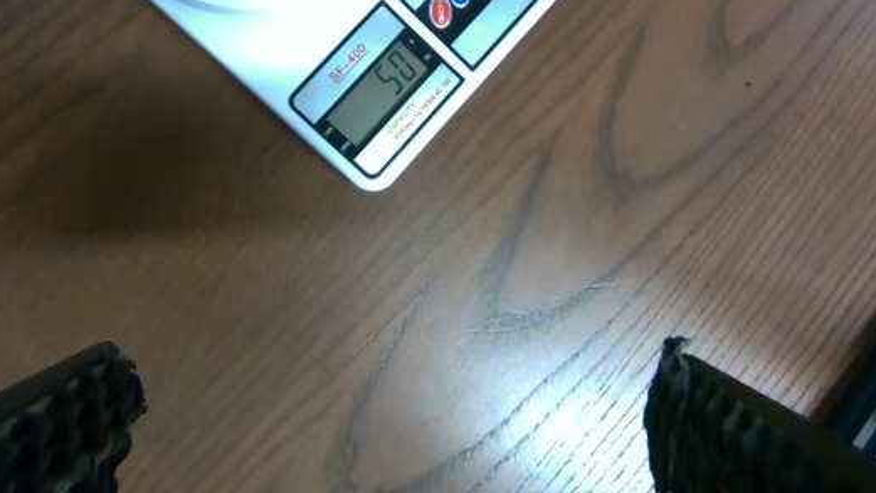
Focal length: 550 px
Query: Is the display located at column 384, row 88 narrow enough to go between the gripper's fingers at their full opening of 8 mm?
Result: No.
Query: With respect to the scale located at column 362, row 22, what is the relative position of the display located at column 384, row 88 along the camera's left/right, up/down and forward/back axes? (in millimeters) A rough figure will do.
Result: right by 10, then down by 31, then forward by 2
